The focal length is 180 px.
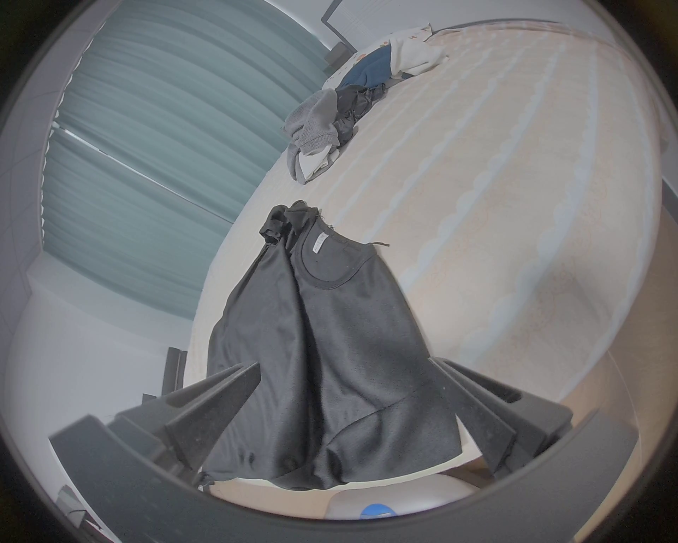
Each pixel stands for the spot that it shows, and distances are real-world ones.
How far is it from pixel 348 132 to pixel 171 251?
205.0cm

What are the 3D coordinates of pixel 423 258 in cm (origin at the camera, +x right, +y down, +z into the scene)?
(7.3, -1.1, 14.7)

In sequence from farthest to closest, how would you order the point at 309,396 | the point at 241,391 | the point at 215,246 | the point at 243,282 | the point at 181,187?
the point at 215,246, the point at 181,187, the point at 243,282, the point at 309,396, the point at 241,391

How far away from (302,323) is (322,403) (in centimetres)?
9.8

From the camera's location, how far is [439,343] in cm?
11.4

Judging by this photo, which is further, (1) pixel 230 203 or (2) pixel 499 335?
(1) pixel 230 203

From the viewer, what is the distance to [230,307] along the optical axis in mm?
439

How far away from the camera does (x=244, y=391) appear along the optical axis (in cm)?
7.2

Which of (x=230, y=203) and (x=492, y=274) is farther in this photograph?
(x=230, y=203)

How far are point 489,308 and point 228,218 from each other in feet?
6.143

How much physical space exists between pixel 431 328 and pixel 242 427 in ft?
1.102

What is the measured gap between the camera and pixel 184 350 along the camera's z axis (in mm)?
1784

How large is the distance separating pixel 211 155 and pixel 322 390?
173.3 centimetres

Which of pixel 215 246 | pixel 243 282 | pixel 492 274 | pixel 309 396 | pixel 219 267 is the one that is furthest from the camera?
pixel 215 246

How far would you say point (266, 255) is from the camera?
1.309ft

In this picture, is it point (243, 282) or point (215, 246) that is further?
point (215, 246)

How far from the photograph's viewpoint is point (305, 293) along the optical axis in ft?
0.793

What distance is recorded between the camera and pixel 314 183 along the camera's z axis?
1.253 feet

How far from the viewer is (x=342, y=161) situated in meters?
0.336

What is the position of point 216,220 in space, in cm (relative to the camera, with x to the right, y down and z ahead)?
(-113.2, -47.2, 147.3)

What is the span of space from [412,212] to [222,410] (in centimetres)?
20.4

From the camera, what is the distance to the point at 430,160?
17.9cm

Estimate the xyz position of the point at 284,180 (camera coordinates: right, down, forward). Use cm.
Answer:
(-19.5, -33.1, 61.0)
